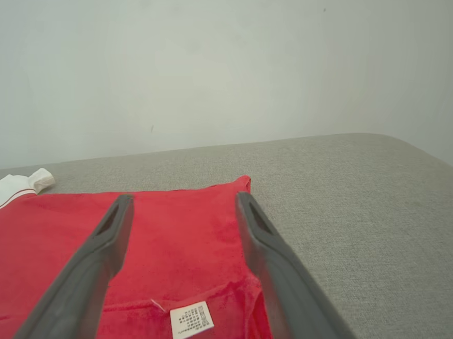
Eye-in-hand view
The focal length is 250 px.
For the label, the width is three centimetres.
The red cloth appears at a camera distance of twenty-four centimetres.
